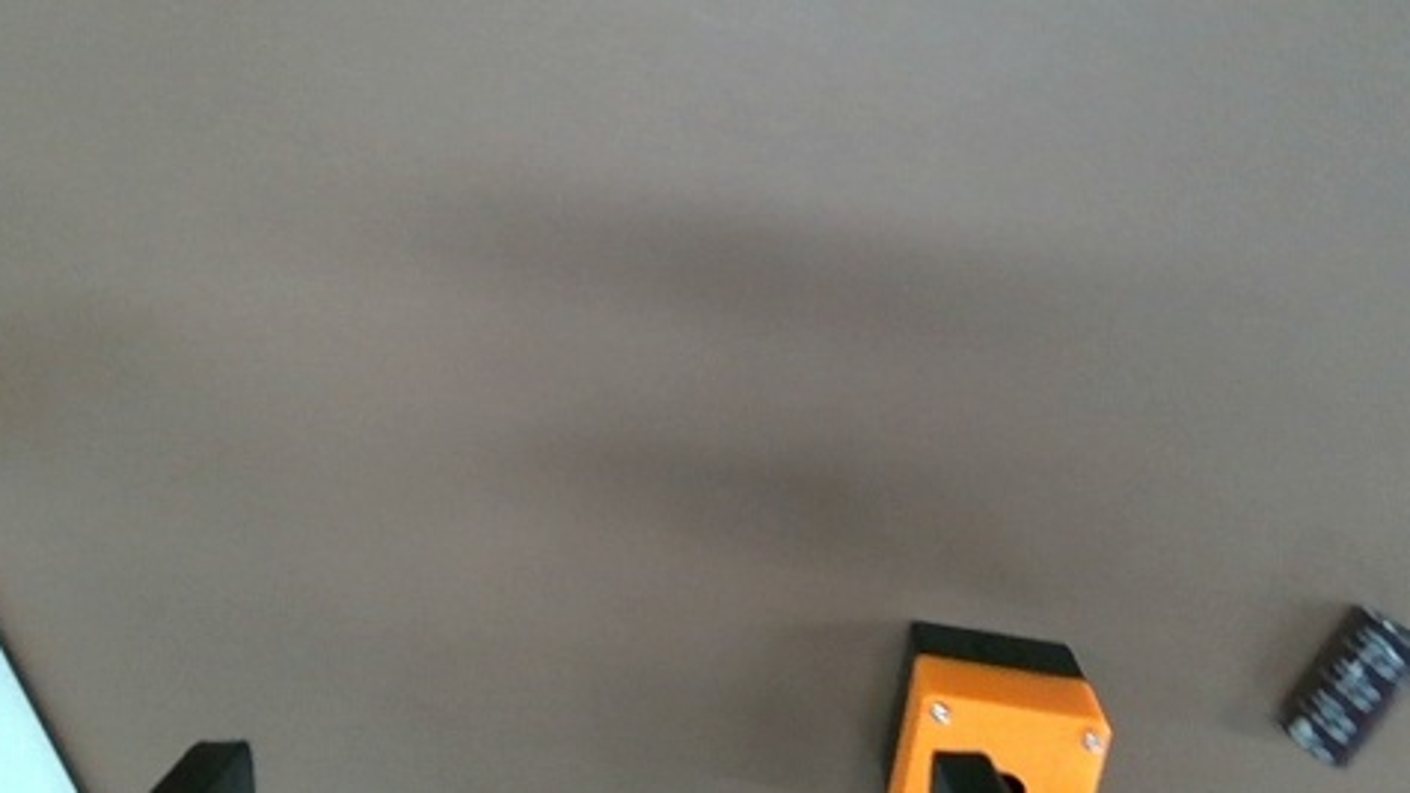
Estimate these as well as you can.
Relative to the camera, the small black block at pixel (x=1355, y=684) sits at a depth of 46 cm.
